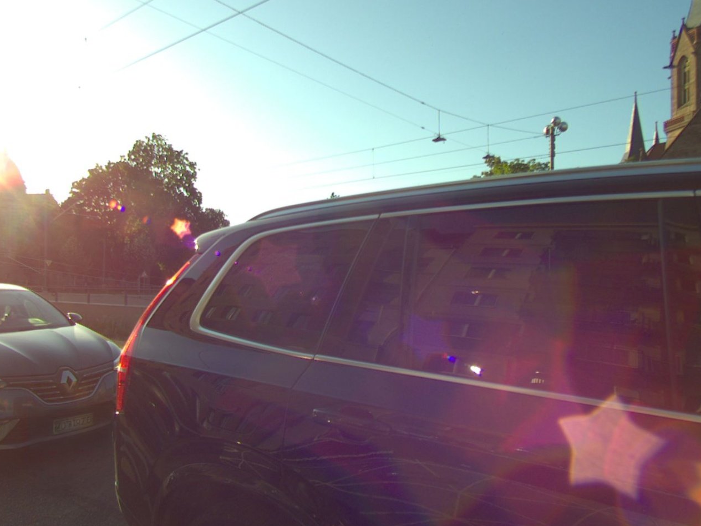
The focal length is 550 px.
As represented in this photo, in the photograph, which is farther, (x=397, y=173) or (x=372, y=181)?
(x=372, y=181)

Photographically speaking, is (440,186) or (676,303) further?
(440,186)

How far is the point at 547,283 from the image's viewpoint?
53.5 inches

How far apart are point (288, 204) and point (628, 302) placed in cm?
114

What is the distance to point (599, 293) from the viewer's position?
122 centimetres

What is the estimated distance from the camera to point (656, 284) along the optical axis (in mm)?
1289

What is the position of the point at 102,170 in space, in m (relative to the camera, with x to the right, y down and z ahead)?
(-32.91, -11.97, 70.25)

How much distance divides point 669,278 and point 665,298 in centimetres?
4

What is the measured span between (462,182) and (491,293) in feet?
1.21

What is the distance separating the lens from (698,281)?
128 cm

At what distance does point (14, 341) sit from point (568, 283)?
4.32 meters

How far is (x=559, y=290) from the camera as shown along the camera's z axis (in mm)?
1404

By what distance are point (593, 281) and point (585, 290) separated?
0.13 meters

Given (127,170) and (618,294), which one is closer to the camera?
(618,294)

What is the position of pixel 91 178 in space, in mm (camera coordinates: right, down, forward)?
(-33798, -10712, 68910)

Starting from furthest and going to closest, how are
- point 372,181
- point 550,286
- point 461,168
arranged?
point 372,181 > point 461,168 > point 550,286

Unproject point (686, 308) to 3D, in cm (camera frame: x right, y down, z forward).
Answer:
(71, 10, 128)

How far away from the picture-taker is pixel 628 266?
1.37 meters

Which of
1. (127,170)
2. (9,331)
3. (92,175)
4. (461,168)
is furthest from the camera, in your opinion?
(92,175)

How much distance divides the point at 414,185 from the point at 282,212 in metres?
0.53

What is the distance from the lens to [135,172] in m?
68.9

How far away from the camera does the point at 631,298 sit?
1.38 m

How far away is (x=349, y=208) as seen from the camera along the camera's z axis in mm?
1777
